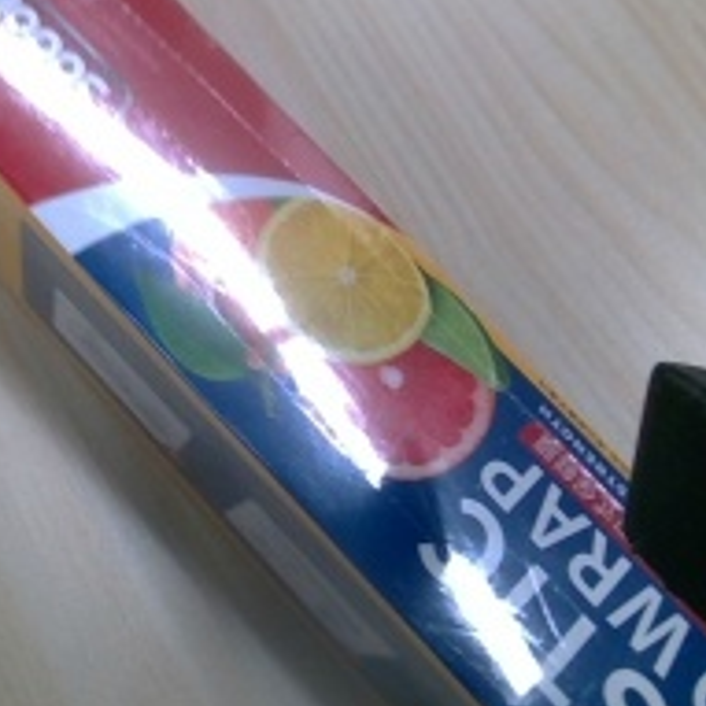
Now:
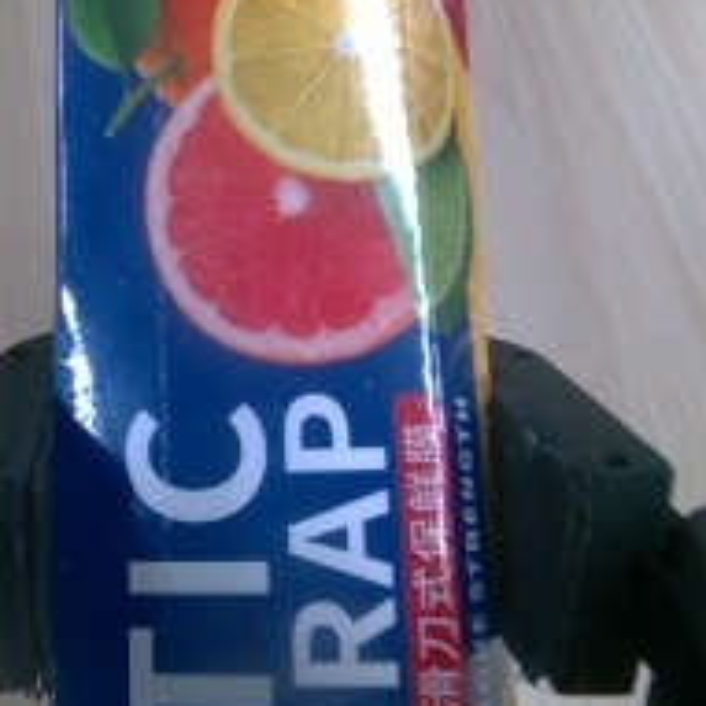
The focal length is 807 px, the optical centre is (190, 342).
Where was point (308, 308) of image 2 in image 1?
moved
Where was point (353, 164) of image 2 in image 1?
moved
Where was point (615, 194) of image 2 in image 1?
out of view
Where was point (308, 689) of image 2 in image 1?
moved
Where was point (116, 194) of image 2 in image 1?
moved
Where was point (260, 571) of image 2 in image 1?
moved
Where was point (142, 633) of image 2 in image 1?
moved
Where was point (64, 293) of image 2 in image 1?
moved
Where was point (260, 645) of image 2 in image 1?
moved
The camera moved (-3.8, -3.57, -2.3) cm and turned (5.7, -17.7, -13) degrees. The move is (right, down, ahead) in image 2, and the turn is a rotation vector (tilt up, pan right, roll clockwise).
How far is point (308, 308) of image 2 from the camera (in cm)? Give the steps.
Match in image 1: it moved, so can't triangulate
Depth ≈ 7.0 cm
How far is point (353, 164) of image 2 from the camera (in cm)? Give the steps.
Match in image 1: it moved, so can't triangulate
Depth ≈ 7.3 cm
